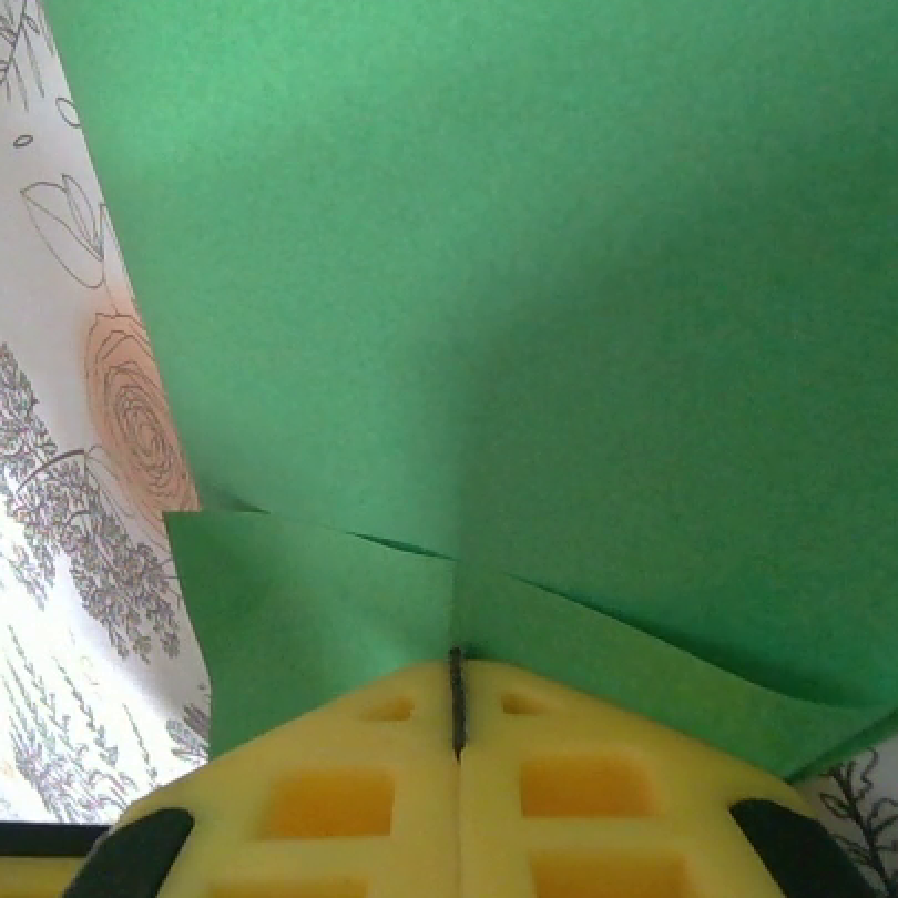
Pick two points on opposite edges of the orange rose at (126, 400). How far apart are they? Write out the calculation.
Real size ≈ 3.2 cm
Endpoints: (100, 315), (162, 512)
Size in pixels = sqrt((162 - 100)^2 + (512 - 315)^2) = 207 px
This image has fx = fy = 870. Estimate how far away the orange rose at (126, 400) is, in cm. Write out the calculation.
Depth = focal length * real size / size in pixels = 870 * 3.2 / 207 = 13.4 cm
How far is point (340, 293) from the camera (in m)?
0.09
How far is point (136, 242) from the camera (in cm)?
11.5
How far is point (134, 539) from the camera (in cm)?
15.0
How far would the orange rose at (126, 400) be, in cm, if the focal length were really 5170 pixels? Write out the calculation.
Depth = focal length * real size / size in pixels = 5170 * 3.2 / 207 = 79.9 cm
